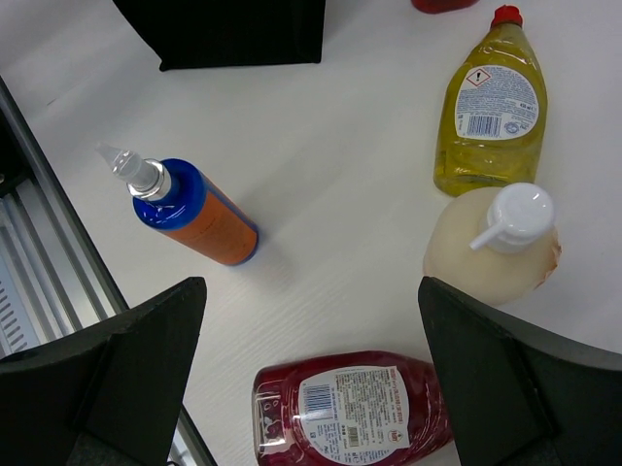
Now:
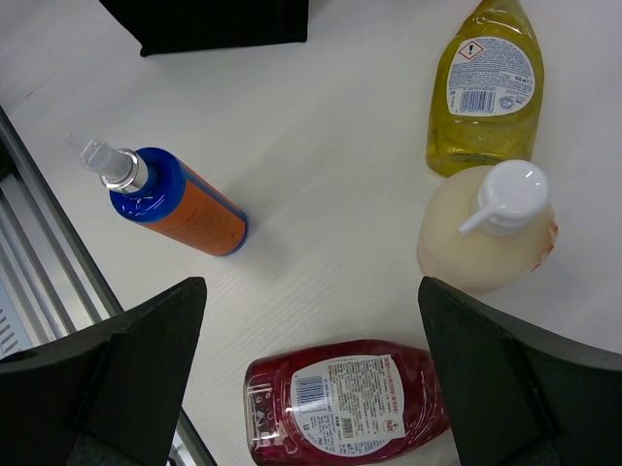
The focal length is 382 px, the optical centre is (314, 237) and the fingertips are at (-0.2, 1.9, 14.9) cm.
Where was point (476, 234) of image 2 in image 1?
[484, 251]
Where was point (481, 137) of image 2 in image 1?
[487, 159]
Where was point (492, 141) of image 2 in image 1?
[497, 163]
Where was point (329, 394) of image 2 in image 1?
[336, 403]
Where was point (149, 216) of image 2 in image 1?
[169, 224]
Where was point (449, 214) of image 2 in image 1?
[458, 231]
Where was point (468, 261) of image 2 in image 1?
[476, 276]
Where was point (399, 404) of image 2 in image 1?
[404, 415]
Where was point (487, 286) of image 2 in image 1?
[493, 301]
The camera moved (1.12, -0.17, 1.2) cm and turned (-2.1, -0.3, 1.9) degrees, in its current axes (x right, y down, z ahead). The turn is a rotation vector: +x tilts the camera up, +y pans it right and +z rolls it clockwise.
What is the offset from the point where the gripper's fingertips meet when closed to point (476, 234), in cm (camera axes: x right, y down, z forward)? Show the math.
Match in image 1: (484, 251)
Lens distortion: small
Without the rotation = (484, 251) rotated by (2.1, 0.3, -1.9) degrees = (486, 231)
Parallax in x = 486 - 476 = 10 px
Pixels from centre = 486 - 314 = 172 px
Depth = (focal length · move right - pixels from centre · move ahead) / parallax = (382 · 1.12 - 172 · 1.2) / 10 = (427.84 - 206.4) / 10 = 221.44 / 10 = 22.1 cm
Right of the camera = (x - centre x) · depth / focal length = (476 - 314) · 22.1 / 382 = 9.4 cm
Down from the camera = (y - centre y) · depth / focal length = (234 - 237) · 22.1 / 382 = -0.2 cm
From the fingertips = (right, down, depth) - fingertips = (9.4, -0.2, 22.1) - (-0.2, 1.9, 14.9) = (9.6, -2.1, 7.2) cm
Between the fingers? no
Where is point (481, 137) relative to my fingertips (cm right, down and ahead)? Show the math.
Match in image 1: (487, 159)
Lens distortion: small
Without the rotation = (487, 159) rotated by (2.1, 0.3, -1.9) degrees = (488, 138)
Parallax in x = 488 - 481 = 7 px, too small to triangulate
Depth by eye ≈ 31.4 cm
Right of the camera = (x - centre x) · depth / focal length = (481 - 314) · 31.4 / 382 = 13.7 cm
Down from the camera = (y - centre y) · depth / focal length = (137 - 237) · 31.4 / 382 = -8.2 cm
From the fingertips = (right, down, depth) - fingertips = (13.7, -8.2, 31.4) - (-0.2, 1.9, 14.9) = (13.9, -10.1, 16.5) cm
Between the fingers? no
